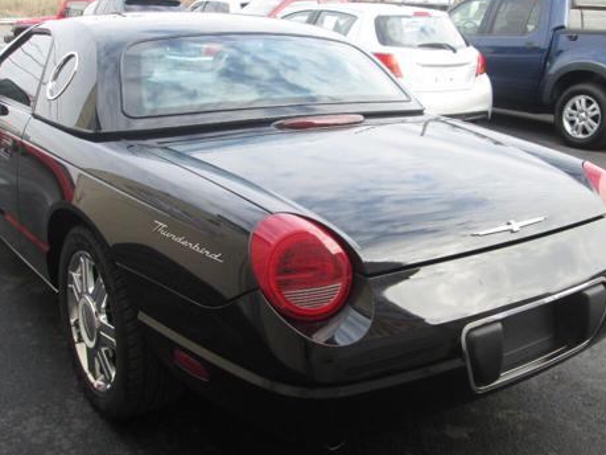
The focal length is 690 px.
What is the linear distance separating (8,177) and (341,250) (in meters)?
2.09

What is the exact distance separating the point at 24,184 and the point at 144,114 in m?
0.76

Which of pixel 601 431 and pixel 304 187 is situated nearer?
pixel 304 187

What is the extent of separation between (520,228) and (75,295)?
67.3 inches

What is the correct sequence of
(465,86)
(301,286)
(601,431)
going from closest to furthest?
(301,286)
(601,431)
(465,86)

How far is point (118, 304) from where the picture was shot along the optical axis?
234 cm

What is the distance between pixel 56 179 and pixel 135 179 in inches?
23.9

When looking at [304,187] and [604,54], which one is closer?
[304,187]

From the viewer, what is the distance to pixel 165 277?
6.87 ft

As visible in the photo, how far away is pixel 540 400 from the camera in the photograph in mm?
2895

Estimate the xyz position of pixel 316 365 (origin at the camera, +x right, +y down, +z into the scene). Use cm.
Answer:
(3, 35, 178)

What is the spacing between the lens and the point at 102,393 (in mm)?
2604

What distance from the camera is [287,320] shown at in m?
1.80

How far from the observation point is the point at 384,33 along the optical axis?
7649 mm

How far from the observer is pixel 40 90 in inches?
125

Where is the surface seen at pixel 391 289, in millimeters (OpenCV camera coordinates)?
(239, 166, 1883)

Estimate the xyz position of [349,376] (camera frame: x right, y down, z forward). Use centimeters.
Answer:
(12, 39, 181)

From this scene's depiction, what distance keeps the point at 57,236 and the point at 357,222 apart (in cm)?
150

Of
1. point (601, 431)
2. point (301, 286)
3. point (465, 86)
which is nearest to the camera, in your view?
point (301, 286)

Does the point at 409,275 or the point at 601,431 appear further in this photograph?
the point at 601,431

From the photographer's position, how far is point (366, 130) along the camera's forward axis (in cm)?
286

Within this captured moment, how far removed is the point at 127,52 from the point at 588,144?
6.87m

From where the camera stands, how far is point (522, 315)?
2.06 meters
